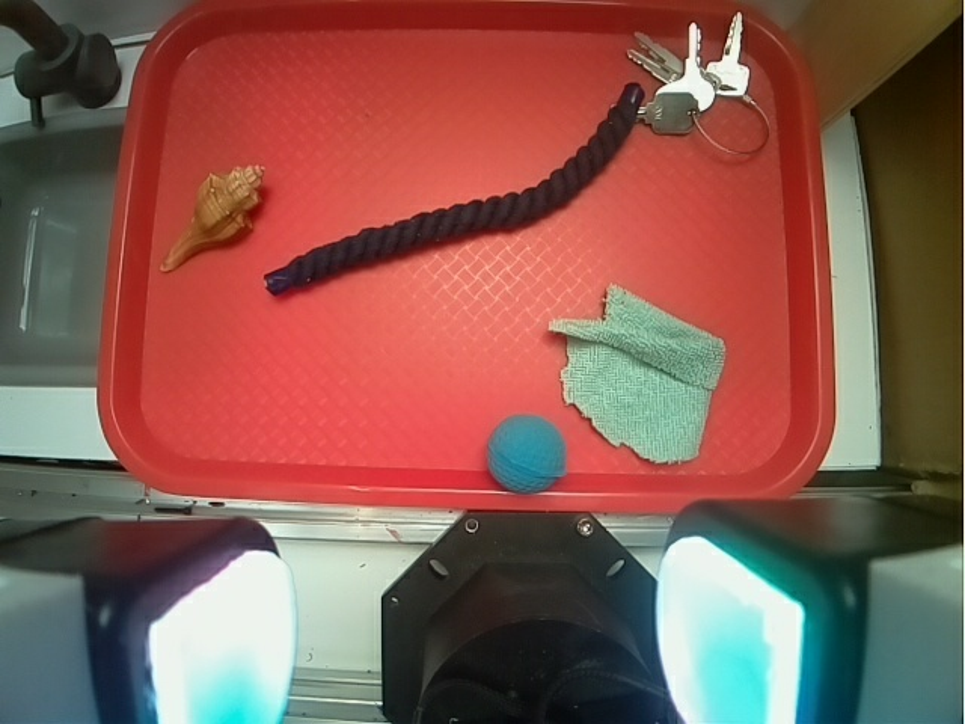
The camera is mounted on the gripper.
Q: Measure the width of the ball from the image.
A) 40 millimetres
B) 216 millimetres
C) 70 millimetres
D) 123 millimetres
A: A
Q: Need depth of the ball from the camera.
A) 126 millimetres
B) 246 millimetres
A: B
